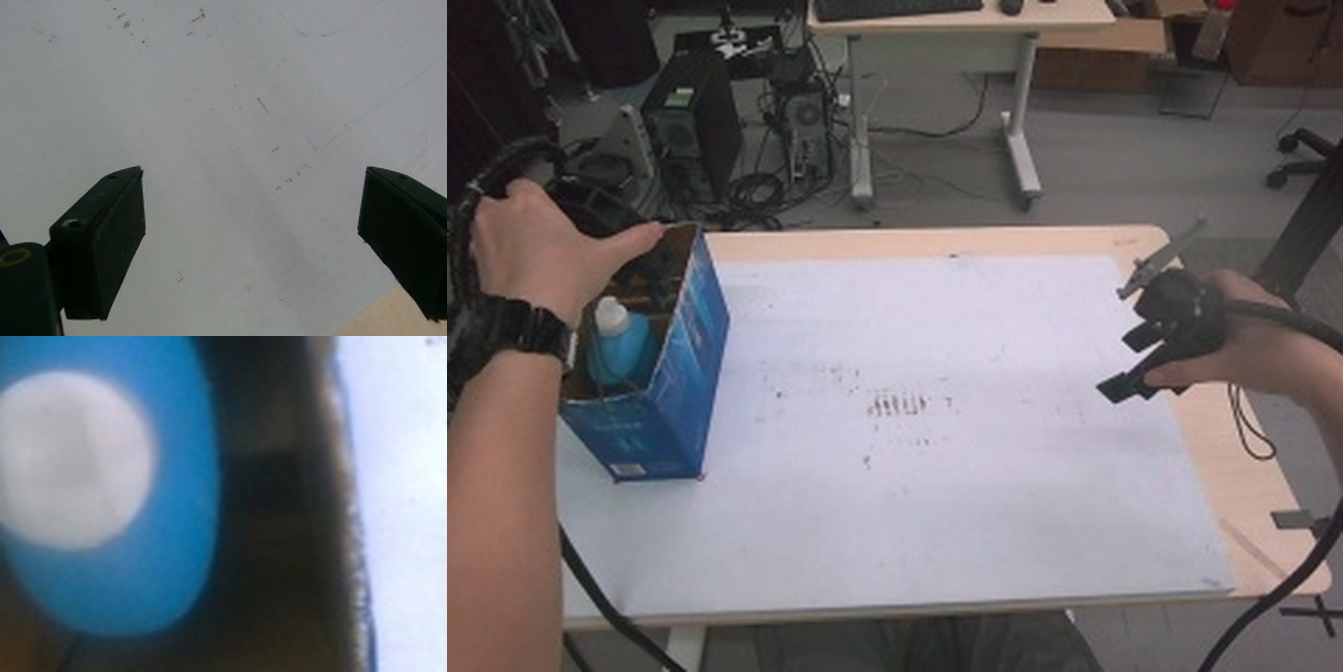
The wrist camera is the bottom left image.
Measured point to point, the open blue box at (344,604) and the point at (365,434) are 6.5 inches apart.
For the bottle at (105,455) versus the open blue box at (344,604), the deeper object is the open blue box.
Relative to the camera, the point at (167,556) sits at a depth of 6.2 inches.
